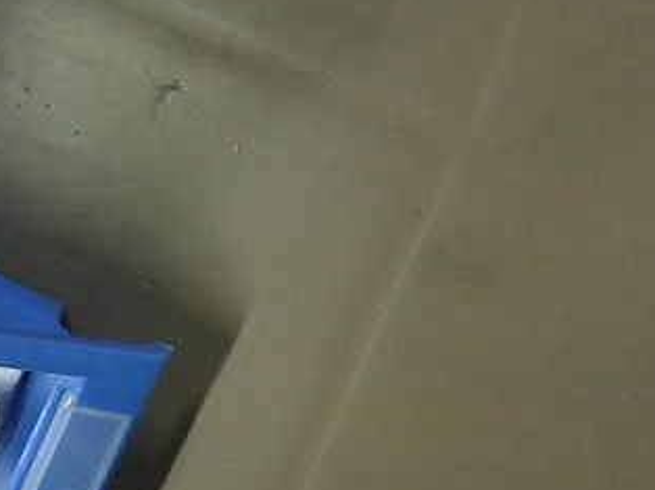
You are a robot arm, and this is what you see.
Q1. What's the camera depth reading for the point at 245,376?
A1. Depth: 42.5 centimeters.

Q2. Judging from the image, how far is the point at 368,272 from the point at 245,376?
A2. Around 7.1 centimeters.

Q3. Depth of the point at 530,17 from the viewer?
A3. Roughly 39.5 centimeters from the viewpoint.

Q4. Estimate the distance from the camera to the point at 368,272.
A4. It's 41.5 centimeters away.

